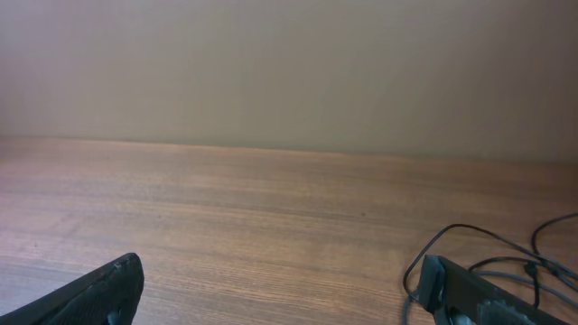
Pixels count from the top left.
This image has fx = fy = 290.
How far is the point at [331, 296] to the point at [210, 47], in m?
My estimate is 0.51m.
What's the camera depth reading for the point at [286, 165], in m?
Close to 0.58m.
So how far away from us is the point at [289, 249] in this picture, in m?
It's about 0.37m away.
What's the camera depth reading for the point at [368, 139], in m?
Close to 0.62m.
